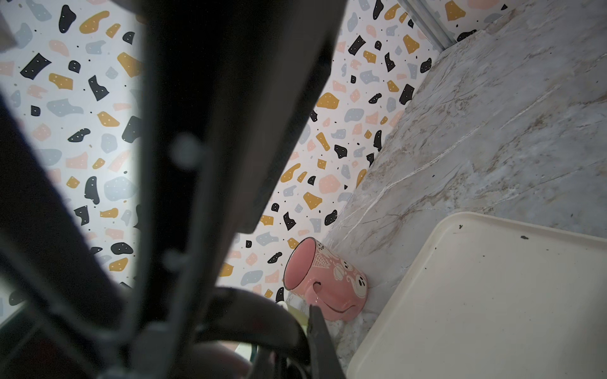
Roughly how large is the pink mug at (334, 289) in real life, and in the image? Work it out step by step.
Real size ≈ 13.9 cm
Edge pixels: (290, 257), (361, 308)
Size in pixels = √((361 − 290)² + (308 − 257)²) = 87 px
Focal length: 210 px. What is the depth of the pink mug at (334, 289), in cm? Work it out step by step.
Depth = focal length × real size / size in pixels = 210 × 13.9 / 87 = 33.6 cm
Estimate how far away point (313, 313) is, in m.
0.089
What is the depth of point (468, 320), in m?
0.217
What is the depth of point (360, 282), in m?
0.343
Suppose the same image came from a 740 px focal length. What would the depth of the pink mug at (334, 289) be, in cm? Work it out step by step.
Depth = focal length × real size / size in pixels = 740 × 13.9 / 87 = 118.2 cm
